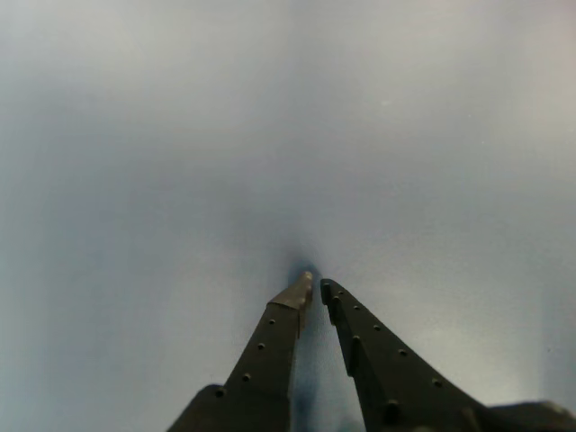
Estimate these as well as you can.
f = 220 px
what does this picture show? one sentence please two dark gripper fingers with small holes along them are in front of a plain, smooth bluish-grey surface.
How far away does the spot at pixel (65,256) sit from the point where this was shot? 12.4cm
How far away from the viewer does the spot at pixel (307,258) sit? 12.1cm
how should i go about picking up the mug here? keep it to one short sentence there's no mug in view to pick up.
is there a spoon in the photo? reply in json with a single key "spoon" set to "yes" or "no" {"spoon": "no"}
